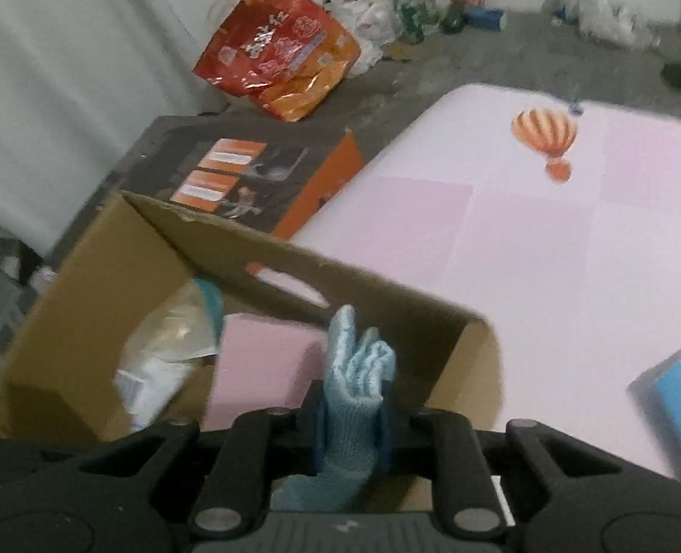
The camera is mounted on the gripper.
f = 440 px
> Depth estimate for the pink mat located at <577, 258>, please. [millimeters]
About 315 mm.
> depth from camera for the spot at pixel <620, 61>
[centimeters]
About 104.3 cm.
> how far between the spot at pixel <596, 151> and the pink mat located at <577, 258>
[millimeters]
About 129 mm.
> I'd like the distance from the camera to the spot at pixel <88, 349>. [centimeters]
About 31.8 cm.
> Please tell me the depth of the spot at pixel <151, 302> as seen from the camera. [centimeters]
About 35.8 cm.
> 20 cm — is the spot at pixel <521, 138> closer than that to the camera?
No.
